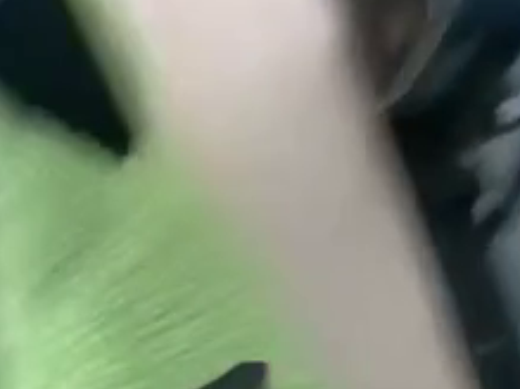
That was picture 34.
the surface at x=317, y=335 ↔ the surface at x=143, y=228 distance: 4.9 cm
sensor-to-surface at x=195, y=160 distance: 20.1 cm
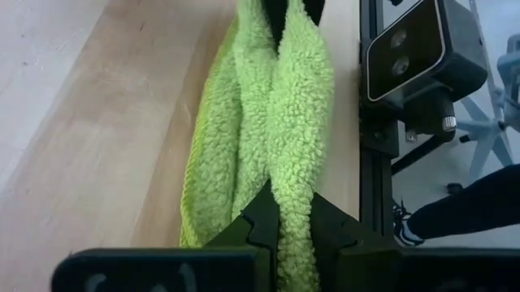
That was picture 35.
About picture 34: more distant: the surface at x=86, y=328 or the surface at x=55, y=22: The surface at x=86, y=328
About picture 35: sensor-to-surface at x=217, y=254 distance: 3.4 cm
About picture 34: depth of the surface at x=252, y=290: 18.6 cm
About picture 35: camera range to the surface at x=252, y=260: 3.4 cm
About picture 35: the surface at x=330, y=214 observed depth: 7.5 cm
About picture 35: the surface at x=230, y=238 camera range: 6.2 cm
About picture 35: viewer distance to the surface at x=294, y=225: 7.6 cm
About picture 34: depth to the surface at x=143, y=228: 19.0 cm
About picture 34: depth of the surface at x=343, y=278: 19.1 cm
